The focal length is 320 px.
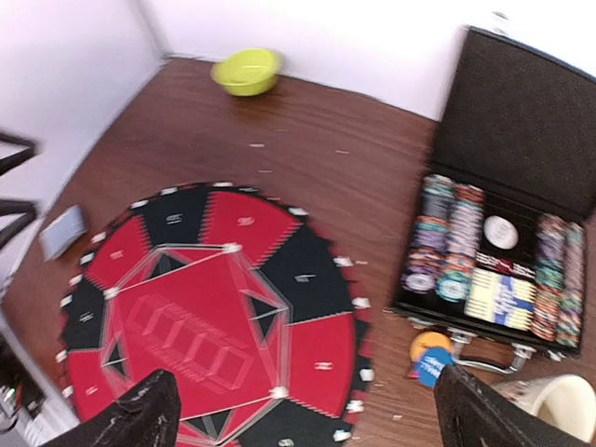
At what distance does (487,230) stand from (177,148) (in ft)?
1.699

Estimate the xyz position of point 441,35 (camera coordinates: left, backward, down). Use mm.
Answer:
(-198, -367, -263)

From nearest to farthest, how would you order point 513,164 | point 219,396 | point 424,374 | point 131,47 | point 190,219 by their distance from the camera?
point 424,374
point 219,396
point 513,164
point 190,219
point 131,47

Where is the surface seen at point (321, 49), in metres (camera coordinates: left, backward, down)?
(-0.033, -0.495, -0.297)

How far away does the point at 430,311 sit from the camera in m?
0.336

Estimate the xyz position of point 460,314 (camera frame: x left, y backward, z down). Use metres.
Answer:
(-0.196, -0.347, 0.116)

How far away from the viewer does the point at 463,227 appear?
1.207 ft

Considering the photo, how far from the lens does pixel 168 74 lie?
0.622 m

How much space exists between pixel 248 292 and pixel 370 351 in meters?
0.172

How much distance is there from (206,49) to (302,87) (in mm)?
261

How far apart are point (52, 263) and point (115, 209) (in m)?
0.169

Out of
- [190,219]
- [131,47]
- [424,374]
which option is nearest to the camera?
[424,374]

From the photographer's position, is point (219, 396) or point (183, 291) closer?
point (219, 396)

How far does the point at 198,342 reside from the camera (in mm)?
378

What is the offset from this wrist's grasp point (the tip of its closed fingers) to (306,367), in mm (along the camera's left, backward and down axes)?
(-4, -263, 123)

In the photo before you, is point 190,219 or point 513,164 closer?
point 513,164

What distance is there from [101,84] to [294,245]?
57.9cm

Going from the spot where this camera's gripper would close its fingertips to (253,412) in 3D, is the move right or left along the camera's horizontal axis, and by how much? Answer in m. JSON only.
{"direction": "left", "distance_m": 0.061}

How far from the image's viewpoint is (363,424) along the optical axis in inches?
12.64

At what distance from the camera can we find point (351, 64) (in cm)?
49.4

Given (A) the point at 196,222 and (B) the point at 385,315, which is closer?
(B) the point at 385,315

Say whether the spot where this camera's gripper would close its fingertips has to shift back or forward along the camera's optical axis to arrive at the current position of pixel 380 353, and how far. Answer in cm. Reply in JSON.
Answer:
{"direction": "forward", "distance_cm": 26.4}

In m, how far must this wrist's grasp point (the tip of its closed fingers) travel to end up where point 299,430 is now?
0.303

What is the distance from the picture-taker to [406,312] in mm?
345

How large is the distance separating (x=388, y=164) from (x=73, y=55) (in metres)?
0.655

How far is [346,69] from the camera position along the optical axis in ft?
1.666

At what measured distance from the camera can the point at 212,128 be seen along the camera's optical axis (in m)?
0.529
